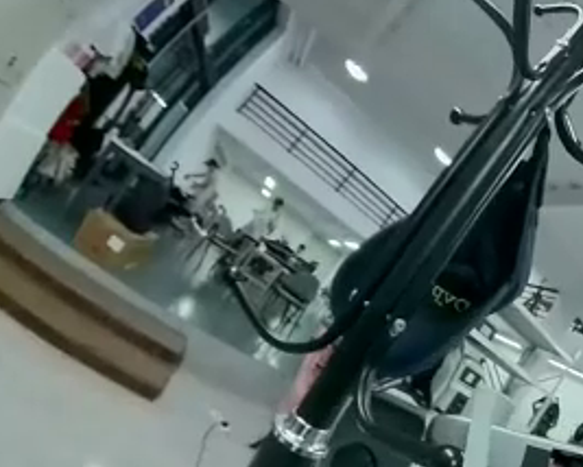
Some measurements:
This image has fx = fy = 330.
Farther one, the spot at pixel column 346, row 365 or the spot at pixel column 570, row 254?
The spot at pixel column 570, row 254

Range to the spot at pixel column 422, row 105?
2.875 m

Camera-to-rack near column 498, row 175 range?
0.252 m

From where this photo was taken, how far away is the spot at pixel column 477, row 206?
0.249 m

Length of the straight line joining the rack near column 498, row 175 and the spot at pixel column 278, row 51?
8.018 m

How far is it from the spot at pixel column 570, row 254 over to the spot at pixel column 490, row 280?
3.566 m

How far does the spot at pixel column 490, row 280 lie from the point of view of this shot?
0.253 m

